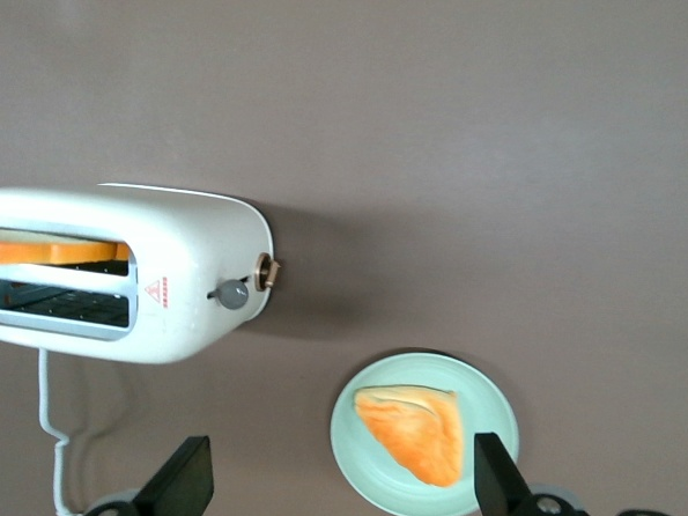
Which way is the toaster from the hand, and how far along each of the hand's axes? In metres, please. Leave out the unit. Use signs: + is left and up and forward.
[+0.127, +0.033, +0.183]
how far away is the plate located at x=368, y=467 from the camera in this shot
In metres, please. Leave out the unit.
0.506
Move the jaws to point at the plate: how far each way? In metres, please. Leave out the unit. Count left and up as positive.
[+0.000, -0.206]
